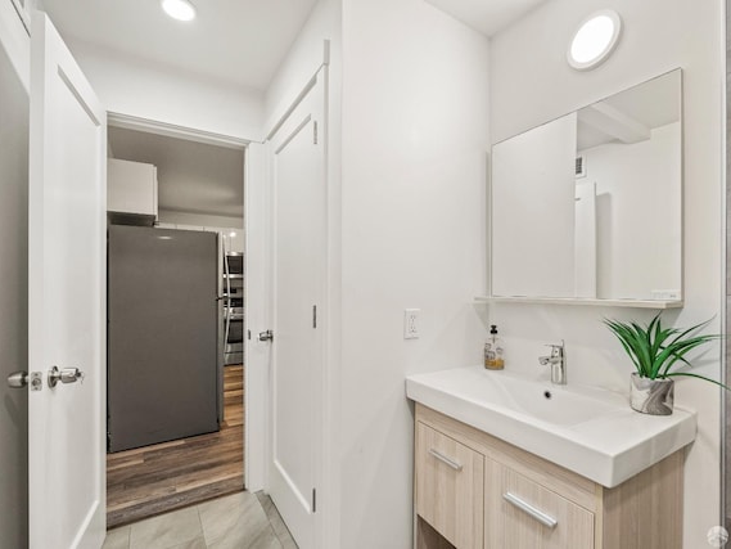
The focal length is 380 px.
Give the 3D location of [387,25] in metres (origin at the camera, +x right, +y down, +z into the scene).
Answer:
(0.09, -0.97, 1.47)

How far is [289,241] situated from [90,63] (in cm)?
130

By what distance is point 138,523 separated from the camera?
6.51ft

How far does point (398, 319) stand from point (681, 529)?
1.07 m

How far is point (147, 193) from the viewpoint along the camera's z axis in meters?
3.03

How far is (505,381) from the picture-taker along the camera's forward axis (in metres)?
1.48

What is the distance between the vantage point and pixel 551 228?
1481 millimetres

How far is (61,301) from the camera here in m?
1.34

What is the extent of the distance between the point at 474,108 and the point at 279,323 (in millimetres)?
1463

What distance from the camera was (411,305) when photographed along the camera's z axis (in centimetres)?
151

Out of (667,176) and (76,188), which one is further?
(76,188)

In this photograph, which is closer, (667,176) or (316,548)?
(667,176)

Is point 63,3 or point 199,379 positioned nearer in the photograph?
point 63,3

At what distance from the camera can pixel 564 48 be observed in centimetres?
145

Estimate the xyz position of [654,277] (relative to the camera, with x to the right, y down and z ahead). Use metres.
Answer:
(0.92, 0.01, 1.16)

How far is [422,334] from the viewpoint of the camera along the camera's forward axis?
1530 mm

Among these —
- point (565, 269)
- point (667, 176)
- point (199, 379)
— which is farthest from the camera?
point (199, 379)

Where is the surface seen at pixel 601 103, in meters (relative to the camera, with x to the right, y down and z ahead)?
(0.85, -0.61, 1.31)

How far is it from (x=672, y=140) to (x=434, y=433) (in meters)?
1.25

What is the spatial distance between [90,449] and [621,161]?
2372 millimetres

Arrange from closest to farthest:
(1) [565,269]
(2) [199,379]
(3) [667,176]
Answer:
1. (3) [667,176]
2. (1) [565,269]
3. (2) [199,379]

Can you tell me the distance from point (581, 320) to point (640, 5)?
109 centimetres

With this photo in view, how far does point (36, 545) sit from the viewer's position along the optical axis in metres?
1.13
